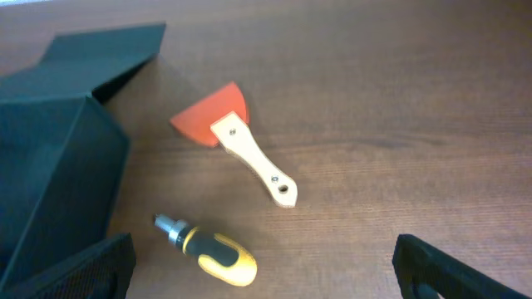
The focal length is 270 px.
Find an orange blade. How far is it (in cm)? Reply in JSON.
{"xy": [193, 121], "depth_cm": 32.7}
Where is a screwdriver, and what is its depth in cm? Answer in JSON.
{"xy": [226, 261], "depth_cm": 21.7}
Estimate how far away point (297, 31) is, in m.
0.416
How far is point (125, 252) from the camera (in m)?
0.090
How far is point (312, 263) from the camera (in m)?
0.239
